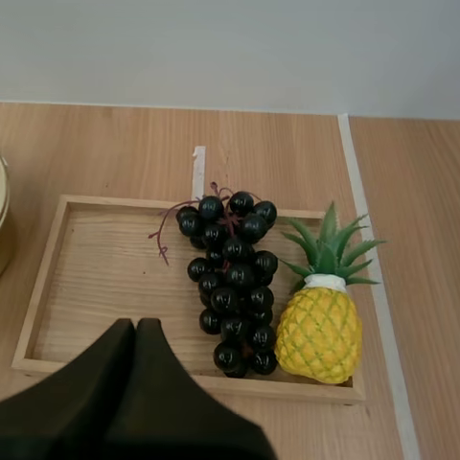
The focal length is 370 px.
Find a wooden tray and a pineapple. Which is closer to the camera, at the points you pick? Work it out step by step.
Wooden tray: pixel (103, 273), depth ≈ 33.1 cm
Pineapple: pixel (317, 347), depth ≈ 24.3 cm
Depths: 24.3 < 33.1
Closer to the camera: pineapple
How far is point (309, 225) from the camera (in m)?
0.346
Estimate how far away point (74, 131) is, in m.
0.427
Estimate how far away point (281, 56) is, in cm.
37.4
